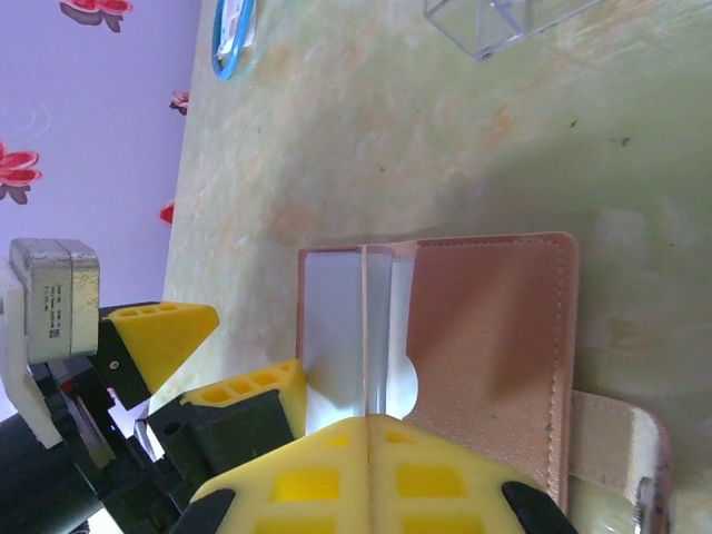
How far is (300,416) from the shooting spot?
0.201 meters

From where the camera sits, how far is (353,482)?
0.214 feet

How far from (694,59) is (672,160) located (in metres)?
0.024

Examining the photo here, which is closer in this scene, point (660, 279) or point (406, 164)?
point (660, 279)

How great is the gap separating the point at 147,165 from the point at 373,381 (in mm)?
613

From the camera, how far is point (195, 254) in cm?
47.0

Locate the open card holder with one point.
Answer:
(490, 334)

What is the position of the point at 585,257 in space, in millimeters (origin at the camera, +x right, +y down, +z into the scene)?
(62, -3, 118)

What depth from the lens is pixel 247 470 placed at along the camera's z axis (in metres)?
0.069

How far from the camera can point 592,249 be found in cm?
11.7

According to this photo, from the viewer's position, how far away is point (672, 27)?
10.6cm

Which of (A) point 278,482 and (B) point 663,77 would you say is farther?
(B) point 663,77

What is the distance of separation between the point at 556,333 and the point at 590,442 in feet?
0.095

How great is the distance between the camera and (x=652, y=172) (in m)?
0.106

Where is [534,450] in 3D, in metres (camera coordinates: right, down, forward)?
(0.048, 0.049, 0.117)

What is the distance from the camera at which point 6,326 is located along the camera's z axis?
0.151 metres

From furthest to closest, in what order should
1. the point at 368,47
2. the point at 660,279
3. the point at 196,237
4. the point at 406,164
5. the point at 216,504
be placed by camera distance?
the point at 196,237 > the point at 368,47 > the point at 406,164 > the point at 660,279 > the point at 216,504

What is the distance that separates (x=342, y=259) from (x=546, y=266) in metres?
0.096
